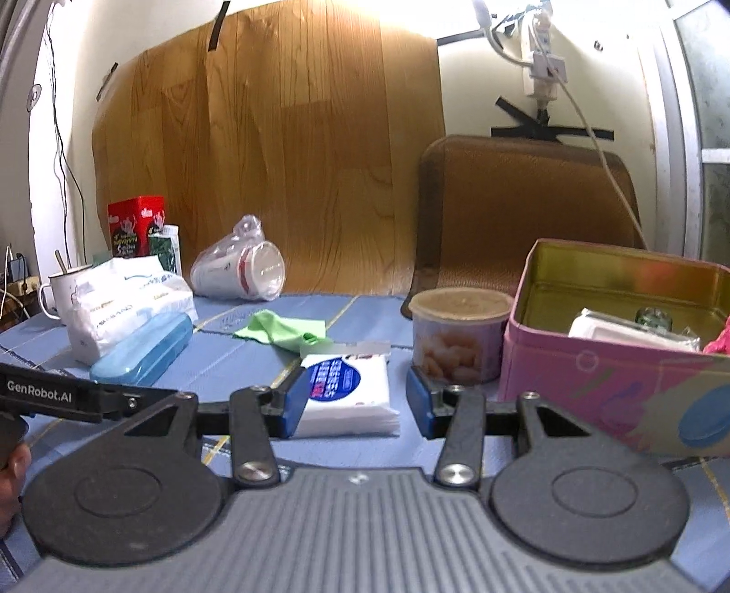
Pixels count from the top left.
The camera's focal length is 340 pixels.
depth from camera for the snack cup located at (457, 333)
(Unit: metres) Reply in plain English.
Roughly 0.221 m.

Tell me the distance between pixel (614, 195) and the pink tin box located at (607, 388). (Unit: metres) Reply in plain English.
They're about 0.406 m apart.

I want to know how far pixel (560, 67) is from the camera. (Unit: metres) Reply in plain English.
About 0.341 m from the camera.

Can you see the small tissue pack? (yes/no)
Yes.

Point to a white packet, then give the depth in metres.
(629, 331), 0.163 m

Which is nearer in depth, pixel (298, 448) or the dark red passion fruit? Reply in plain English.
I can't see the dark red passion fruit here.

